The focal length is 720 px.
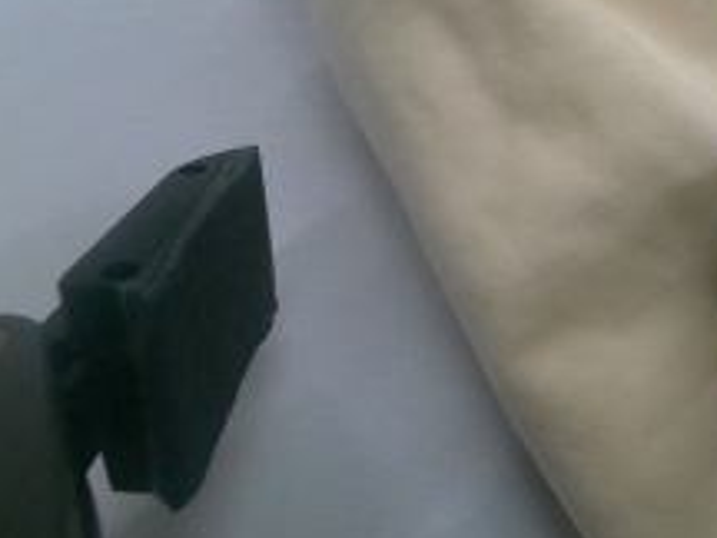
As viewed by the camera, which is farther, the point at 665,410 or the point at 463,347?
the point at 463,347

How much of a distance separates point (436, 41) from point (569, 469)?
0.190 feet

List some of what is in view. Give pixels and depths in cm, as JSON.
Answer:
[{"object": "cloth", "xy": [619, 200], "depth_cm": 9.1}]

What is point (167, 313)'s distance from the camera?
0.246 ft

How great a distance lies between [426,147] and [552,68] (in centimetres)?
2.0

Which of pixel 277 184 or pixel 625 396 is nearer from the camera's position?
pixel 625 396

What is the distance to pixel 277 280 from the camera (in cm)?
11.8

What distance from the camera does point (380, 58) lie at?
0.313 feet

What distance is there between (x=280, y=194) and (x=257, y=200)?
0.072ft

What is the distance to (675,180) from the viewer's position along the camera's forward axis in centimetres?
9.3

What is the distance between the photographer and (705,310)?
95mm

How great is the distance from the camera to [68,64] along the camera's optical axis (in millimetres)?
129

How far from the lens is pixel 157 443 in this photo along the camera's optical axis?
0.077 meters

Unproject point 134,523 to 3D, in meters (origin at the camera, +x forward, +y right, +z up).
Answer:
(0.103, -0.030, -0.035)

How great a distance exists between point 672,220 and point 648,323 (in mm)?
14

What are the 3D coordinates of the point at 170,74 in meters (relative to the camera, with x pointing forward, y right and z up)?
(0.131, -0.032, 0.034)

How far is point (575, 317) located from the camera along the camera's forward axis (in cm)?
9.1
